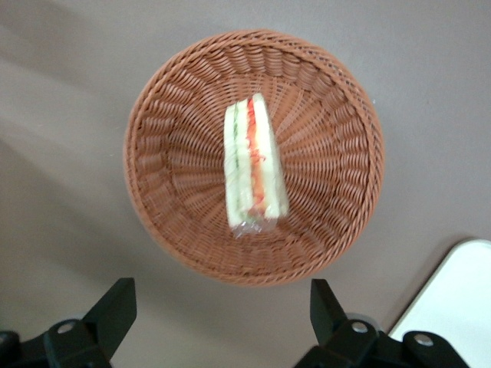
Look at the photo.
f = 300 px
Toward the cream tray seen at 460,299, the sandwich must move in the image in this vertical direction: down.
Horizontal move in the image needed to bring the round reddish-brown basket seen at 169,100 to the cream tray seen at 460,299: right.
Looking at the image, the round reddish-brown basket seen at 169,100 is positioned relative to the cream tray seen at 460,299 in this vertical direction: up.
Compared with the cream tray seen at 460,299, the sandwich is, in distance from the camera, closer.
